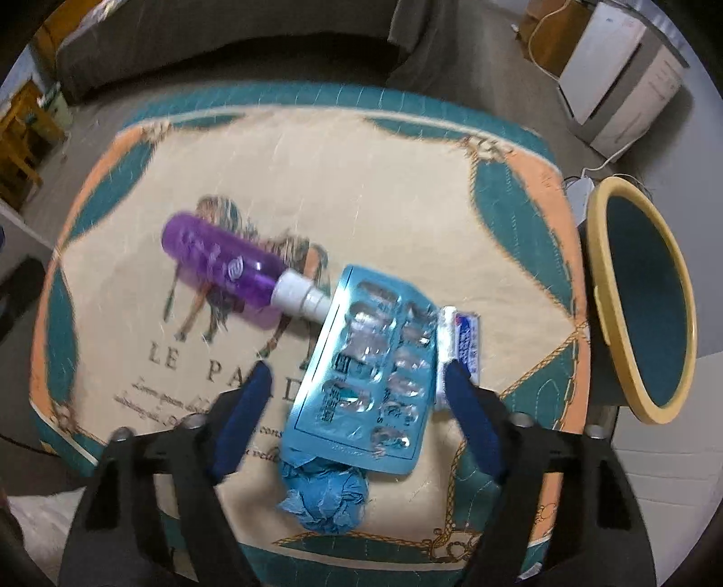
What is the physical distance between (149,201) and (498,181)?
0.291m

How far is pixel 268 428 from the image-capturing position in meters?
0.138

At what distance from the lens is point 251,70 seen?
1.919ft

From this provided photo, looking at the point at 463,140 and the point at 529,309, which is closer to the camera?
the point at 529,309

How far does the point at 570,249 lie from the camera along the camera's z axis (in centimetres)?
17.1

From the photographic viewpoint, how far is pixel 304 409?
0.357 feet

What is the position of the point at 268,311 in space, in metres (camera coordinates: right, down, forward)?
(-0.053, 0.010, 0.159)

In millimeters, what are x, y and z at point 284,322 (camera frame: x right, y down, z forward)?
(-42, 16, 157)

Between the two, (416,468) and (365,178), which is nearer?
(416,468)

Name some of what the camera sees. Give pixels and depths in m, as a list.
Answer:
- crumpled blue ball (327, 497): 0.103 m
- small white wrapper (459, 342): 0.143 m
- patterned cloth (316, 180): 0.186 m
- purple bottle (225, 271): 0.136 m
- blue blister pack (367, 370): 0.122 m

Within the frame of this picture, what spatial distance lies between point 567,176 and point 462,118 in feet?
1.908

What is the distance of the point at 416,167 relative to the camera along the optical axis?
0.189 metres

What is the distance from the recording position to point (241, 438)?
0.260 feet

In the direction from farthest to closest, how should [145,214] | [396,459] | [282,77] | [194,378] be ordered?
[282,77] > [145,214] > [194,378] > [396,459]

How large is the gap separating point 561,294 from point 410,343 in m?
0.122

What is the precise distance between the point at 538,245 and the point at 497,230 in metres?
0.036

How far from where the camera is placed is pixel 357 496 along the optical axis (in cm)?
10.8

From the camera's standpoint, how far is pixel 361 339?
126 millimetres
